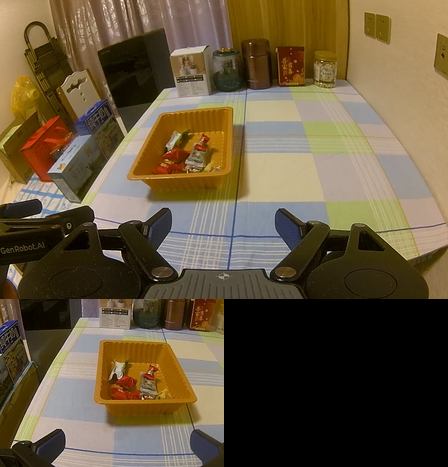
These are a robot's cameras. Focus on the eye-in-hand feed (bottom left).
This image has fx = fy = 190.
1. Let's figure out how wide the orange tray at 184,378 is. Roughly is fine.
213 mm
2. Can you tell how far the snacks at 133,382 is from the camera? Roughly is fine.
502 mm
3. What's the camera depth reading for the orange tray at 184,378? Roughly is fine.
442 mm
